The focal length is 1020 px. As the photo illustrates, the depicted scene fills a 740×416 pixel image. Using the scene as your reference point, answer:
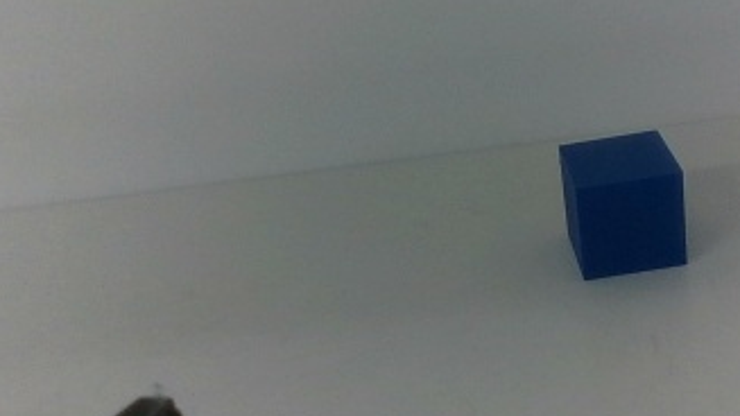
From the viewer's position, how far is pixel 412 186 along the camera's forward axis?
0.62m

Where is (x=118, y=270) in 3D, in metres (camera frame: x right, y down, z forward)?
(-0.139, 0.034, 0.582)

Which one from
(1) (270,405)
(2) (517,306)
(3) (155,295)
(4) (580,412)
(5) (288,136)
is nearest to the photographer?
(4) (580,412)

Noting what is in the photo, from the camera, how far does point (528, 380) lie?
16.98 inches

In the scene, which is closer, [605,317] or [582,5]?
[605,317]

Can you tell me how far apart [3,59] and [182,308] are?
0.23m

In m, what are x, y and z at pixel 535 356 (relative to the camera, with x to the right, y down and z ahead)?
(0.072, 0.065, 0.445)

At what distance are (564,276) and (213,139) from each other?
10.64 inches

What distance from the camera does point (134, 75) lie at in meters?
0.65

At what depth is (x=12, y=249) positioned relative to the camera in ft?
2.06

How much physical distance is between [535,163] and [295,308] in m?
0.19

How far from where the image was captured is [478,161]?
0.64 meters

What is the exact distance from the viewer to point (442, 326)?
47.8cm

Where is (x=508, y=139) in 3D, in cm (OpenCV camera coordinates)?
(8.9, -4.4, 65.3)

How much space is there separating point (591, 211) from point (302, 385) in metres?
0.15

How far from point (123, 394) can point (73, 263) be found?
14.8 cm

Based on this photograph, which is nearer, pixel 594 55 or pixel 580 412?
pixel 580 412

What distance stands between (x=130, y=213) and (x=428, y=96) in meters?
0.20

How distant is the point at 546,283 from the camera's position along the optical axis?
0.50 meters

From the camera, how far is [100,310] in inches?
21.36

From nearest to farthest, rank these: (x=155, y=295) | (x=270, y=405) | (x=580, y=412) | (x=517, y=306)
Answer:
(x=580, y=412), (x=270, y=405), (x=517, y=306), (x=155, y=295)

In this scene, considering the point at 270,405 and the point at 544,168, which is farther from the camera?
the point at 544,168

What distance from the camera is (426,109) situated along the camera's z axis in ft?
2.13
